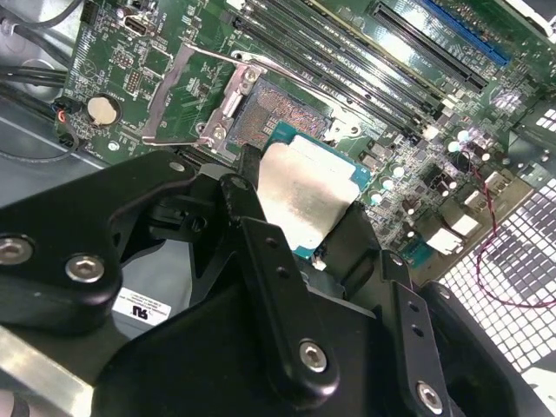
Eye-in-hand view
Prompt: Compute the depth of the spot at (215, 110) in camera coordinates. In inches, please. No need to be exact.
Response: 9

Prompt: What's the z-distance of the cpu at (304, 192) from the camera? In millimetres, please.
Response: 143

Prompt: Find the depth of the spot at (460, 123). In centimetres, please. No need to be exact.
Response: 24

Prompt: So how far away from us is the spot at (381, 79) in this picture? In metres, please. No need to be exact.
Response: 0.23

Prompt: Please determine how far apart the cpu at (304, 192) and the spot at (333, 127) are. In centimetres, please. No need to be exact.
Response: 12

